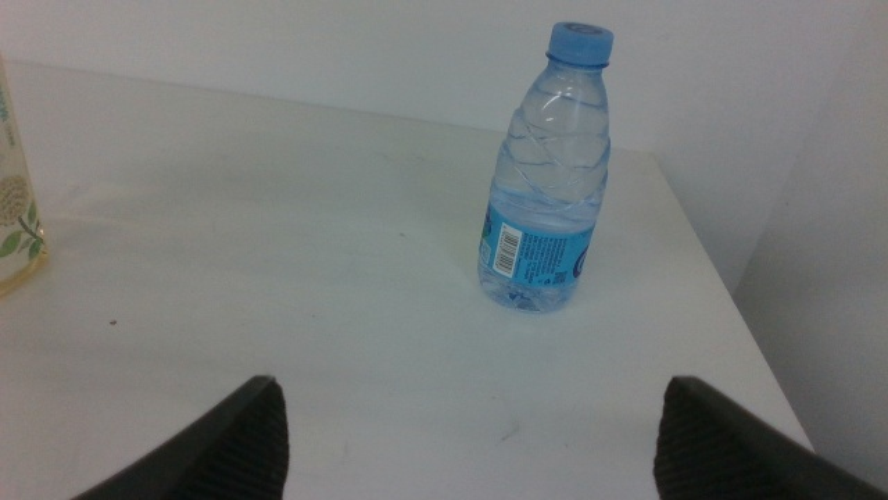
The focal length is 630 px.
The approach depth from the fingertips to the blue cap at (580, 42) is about 0.222 metres.
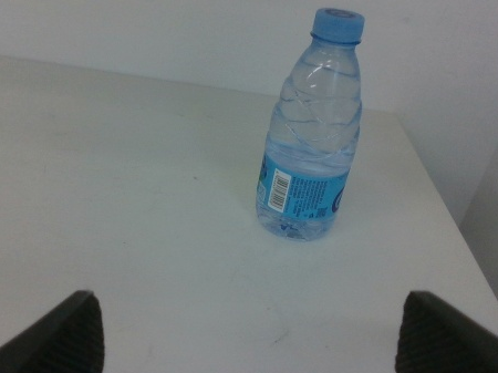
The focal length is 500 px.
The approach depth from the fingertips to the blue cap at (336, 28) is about 0.222 metres.
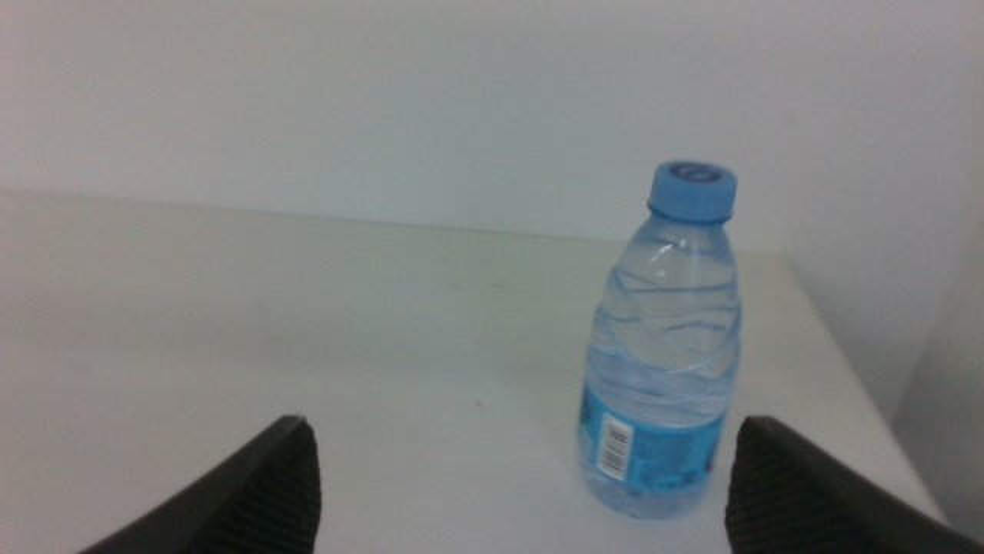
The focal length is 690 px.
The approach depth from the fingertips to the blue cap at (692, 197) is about 0.150 metres.
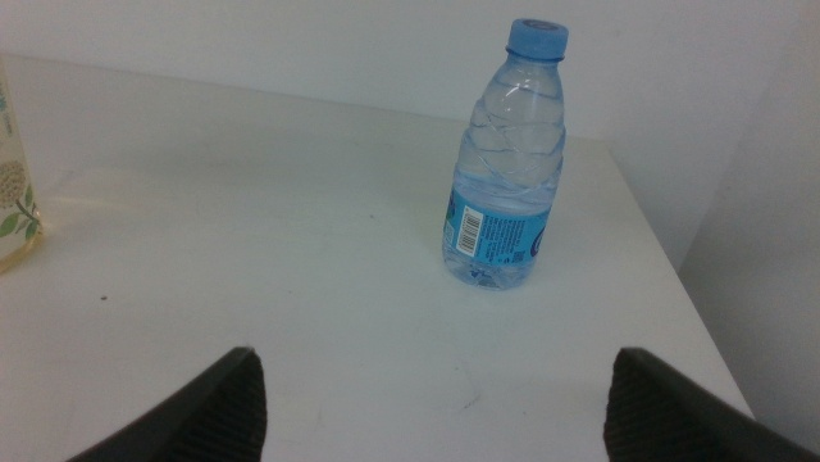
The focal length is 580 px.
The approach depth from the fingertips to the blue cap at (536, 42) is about 0.221 metres.
